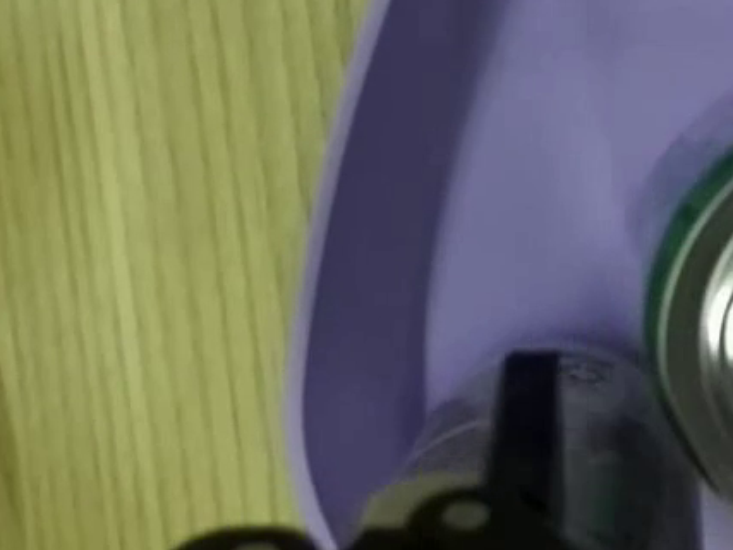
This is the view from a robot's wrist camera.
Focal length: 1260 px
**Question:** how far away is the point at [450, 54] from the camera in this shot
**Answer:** 24.6 centimetres

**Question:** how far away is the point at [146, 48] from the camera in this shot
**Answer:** 26.4 centimetres

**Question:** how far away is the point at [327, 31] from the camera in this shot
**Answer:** 25.6 centimetres

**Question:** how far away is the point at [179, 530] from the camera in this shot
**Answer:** 28.1 centimetres

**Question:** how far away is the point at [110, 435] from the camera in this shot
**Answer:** 28.0 centimetres

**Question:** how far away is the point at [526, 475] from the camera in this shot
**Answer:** 12.9 centimetres

